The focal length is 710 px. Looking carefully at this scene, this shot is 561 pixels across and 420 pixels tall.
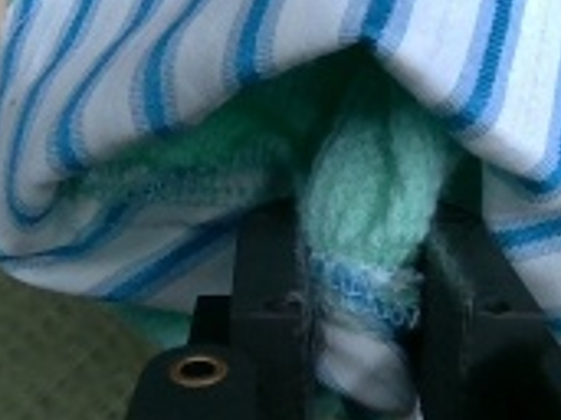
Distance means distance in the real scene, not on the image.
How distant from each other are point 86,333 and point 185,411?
258 mm

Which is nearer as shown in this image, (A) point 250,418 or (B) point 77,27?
(A) point 250,418

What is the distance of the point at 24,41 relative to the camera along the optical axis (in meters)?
0.100

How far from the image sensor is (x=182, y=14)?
0.089 meters

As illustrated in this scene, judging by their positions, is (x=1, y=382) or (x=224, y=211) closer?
(x=224, y=211)

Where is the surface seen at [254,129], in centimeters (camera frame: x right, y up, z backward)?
(-0.4, 1.1, -10.0)

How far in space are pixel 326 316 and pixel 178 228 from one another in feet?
0.088

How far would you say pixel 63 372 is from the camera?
0.995 ft

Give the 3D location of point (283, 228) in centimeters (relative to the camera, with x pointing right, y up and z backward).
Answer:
(0.0, -0.2, -9.5)

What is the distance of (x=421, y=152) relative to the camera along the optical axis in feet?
0.302

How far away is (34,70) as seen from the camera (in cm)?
9.8

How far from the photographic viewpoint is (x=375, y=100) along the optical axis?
0.307 feet

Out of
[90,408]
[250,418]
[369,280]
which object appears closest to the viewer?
[250,418]

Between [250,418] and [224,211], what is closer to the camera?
[250,418]

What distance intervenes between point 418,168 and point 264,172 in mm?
23

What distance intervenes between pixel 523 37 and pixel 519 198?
0.063 feet

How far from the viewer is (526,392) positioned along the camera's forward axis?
0.241ft

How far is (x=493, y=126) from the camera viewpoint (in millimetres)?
76

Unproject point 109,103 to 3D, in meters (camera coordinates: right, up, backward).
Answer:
(-0.021, 0.013, -0.087)

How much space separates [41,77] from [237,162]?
2.9 centimetres

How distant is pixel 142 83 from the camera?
0.279 feet

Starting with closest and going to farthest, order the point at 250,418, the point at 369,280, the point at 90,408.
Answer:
1. the point at 250,418
2. the point at 369,280
3. the point at 90,408
